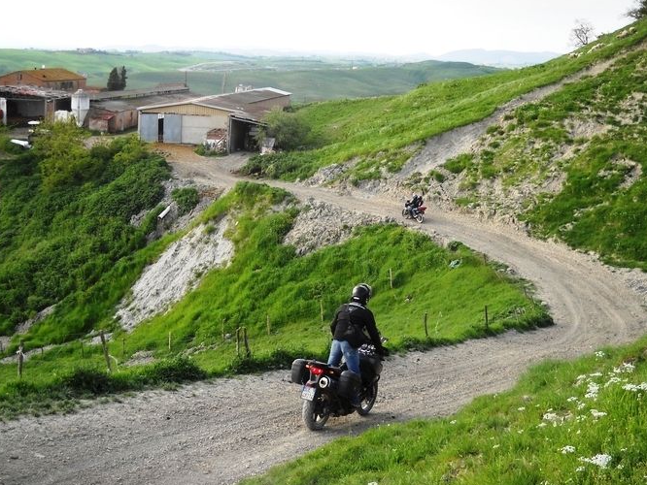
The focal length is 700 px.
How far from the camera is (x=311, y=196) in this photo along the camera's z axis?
48.1 metres

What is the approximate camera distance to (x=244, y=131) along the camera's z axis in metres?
70.0

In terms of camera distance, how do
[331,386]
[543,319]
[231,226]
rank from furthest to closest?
[231,226] → [543,319] → [331,386]

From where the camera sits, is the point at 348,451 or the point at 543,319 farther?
the point at 543,319

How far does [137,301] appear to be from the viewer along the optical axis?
148 ft

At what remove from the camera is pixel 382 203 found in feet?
152

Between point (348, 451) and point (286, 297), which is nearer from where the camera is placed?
point (348, 451)

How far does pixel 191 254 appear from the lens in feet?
152

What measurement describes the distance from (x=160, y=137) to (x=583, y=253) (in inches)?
1898

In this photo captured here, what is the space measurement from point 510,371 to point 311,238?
22.9 meters

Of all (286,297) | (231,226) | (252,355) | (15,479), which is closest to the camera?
(15,479)

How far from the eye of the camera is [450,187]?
45.9 metres

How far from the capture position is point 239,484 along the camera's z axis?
451 inches

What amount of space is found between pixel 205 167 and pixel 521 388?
1948 inches

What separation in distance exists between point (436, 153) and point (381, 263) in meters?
15.6

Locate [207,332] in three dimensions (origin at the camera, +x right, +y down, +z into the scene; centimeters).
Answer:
(-616, 476, 3678)

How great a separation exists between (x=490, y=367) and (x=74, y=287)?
35.8 m

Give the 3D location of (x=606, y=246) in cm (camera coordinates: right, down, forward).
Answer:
(1410, 22, 3528)

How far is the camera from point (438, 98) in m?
75.2

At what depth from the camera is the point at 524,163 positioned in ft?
148

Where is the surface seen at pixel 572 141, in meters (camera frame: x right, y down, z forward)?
(15.97, -6.51, 45.45)

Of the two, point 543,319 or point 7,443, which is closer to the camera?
point 7,443

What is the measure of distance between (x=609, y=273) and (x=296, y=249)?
17.2 metres
